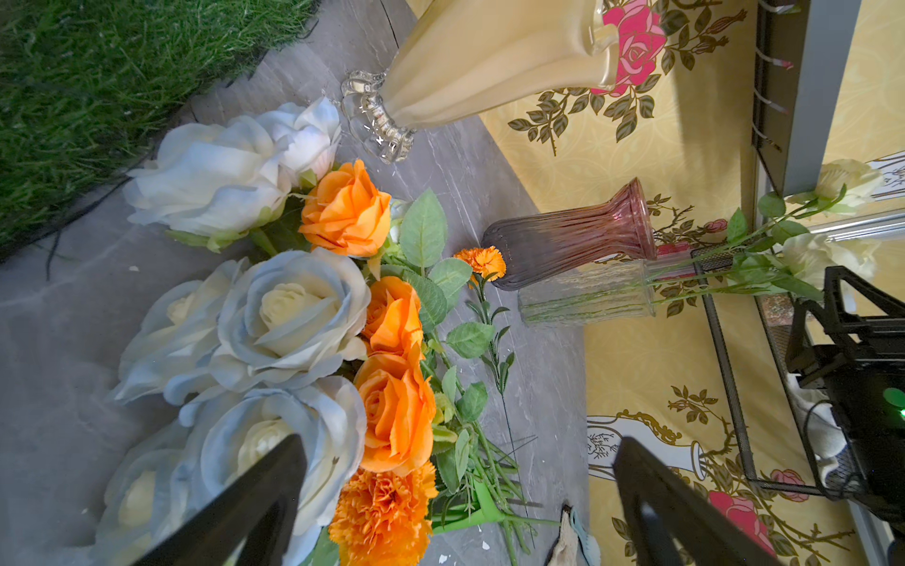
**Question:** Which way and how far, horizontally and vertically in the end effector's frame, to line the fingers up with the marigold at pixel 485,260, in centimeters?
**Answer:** Right by 4.0 centimeters, down by 8.0 centimeters.

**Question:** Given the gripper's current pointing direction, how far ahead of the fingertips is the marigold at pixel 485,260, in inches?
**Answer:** About 12.1 inches.

